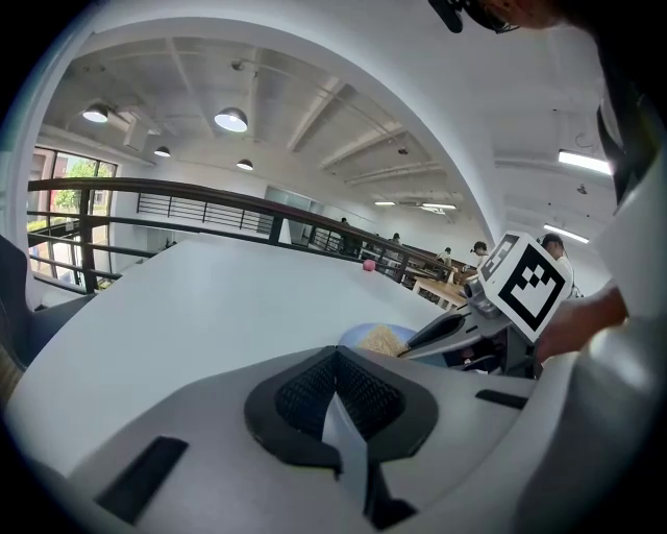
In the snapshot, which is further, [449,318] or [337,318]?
[337,318]

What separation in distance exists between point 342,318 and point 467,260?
6.081 metres

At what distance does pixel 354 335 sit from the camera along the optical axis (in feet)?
0.707

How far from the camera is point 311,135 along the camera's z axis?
4.063 m

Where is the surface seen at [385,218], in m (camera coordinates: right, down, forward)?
(2.295, -2.242, 6.651)

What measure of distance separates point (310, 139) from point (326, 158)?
3.691 feet

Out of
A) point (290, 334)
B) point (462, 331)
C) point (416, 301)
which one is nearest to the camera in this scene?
point (462, 331)

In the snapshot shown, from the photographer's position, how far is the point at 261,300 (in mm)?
291

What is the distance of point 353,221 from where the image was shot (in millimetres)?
6658

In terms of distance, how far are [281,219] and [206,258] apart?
0.570 m

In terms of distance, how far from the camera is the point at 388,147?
11.301 ft

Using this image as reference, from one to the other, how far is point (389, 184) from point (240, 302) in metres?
6.561

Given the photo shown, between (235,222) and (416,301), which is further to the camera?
(235,222)

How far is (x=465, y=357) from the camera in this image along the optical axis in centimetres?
12.1

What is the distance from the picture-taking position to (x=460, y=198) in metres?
3.810

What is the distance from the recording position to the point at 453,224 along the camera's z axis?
4756 mm

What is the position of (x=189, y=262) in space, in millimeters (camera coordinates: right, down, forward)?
(-376, -17, 325)

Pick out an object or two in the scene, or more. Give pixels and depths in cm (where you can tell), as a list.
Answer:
- sponge (384, 340): 18.2 cm
- plate (360, 335)
